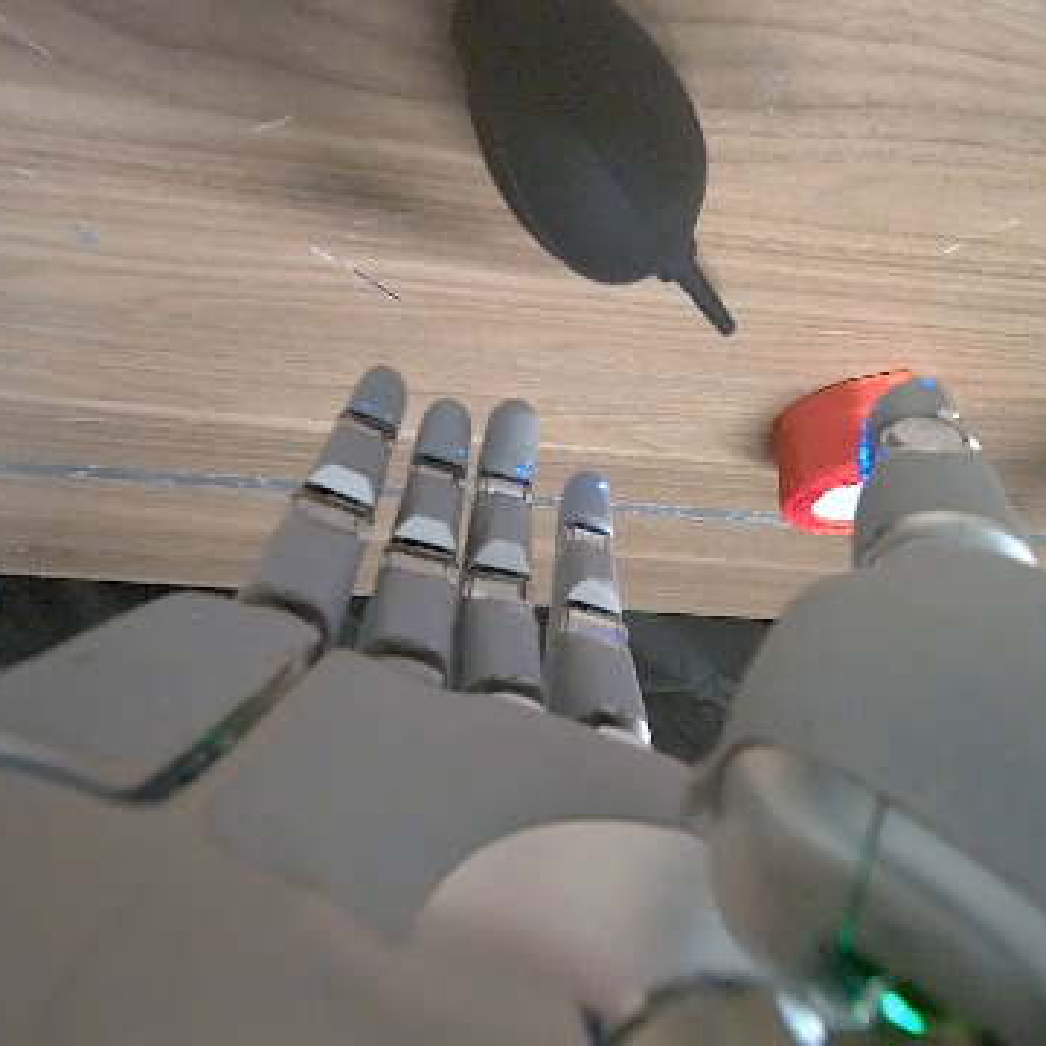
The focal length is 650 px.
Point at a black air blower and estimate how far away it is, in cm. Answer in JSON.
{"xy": [579, 132], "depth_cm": 14.7}
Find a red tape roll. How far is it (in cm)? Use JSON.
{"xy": [841, 460], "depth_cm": 30.7}
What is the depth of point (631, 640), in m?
0.713
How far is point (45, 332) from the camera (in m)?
0.289
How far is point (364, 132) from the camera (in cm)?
19.8
